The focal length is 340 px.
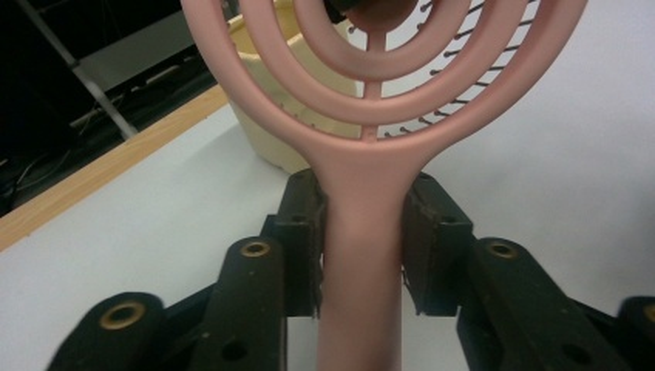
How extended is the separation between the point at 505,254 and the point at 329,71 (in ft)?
0.611

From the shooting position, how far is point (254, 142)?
0.282 m

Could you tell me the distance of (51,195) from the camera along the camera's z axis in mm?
376

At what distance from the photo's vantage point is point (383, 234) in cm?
8.6

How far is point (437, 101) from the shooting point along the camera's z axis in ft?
0.222

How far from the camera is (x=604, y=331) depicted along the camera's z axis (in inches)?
2.29

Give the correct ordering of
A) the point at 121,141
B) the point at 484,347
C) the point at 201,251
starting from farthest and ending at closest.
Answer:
1. the point at 121,141
2. the point at 201,251
3. the point at 484,347

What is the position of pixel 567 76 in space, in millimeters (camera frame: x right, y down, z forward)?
(219, -99, 301)

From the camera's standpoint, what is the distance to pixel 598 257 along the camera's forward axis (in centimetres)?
19.0

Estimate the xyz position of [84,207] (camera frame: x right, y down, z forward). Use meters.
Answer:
(-0.230, 0.021, 0.316)

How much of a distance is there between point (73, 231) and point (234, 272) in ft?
1.026

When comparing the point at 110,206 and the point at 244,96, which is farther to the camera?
the point at 110,206

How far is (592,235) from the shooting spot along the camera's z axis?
7.82 inches

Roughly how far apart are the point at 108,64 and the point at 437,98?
1.679m

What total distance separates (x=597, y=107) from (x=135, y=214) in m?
0.399

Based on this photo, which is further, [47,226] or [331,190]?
[47,226]

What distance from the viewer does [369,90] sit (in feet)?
0.227

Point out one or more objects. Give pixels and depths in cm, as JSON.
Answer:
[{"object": "pink plastic hairbrush", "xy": [363, 232], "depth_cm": 8.4}, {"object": "pale cream-yellow plastic cup", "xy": [268, 147], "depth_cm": 26.9}]
